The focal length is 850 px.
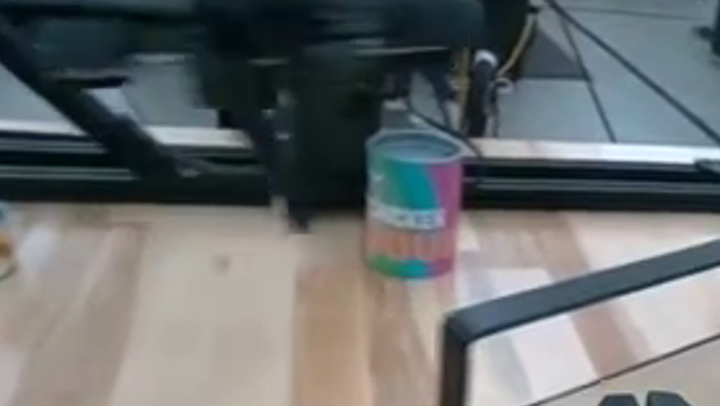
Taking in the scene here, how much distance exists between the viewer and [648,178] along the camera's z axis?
28.86 inches

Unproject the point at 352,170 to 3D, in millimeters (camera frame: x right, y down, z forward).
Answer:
(-2, -23, 657)

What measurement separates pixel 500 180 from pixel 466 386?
540 mm

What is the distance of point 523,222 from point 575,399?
1.521 ft

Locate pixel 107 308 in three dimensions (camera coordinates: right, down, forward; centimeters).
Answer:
(-14.4, 6.4, 54.4)

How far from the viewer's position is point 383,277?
58.0cm

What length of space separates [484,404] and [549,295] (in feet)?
0.893

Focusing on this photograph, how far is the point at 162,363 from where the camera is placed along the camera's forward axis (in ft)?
1.604

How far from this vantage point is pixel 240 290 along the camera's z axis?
56.5 centimetres

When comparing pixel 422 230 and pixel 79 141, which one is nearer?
pixel 422 230

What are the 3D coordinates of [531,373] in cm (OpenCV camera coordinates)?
(9.7, 9.7, 47.1)

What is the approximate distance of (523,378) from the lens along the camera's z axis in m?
0.468

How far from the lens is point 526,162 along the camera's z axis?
0.747 metres

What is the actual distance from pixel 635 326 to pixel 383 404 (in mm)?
179

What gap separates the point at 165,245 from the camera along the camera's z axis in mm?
624

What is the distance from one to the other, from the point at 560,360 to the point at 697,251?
0.289m

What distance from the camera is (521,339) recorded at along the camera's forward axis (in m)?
0.507

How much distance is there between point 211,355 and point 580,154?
437mm

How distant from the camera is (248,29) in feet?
1.323
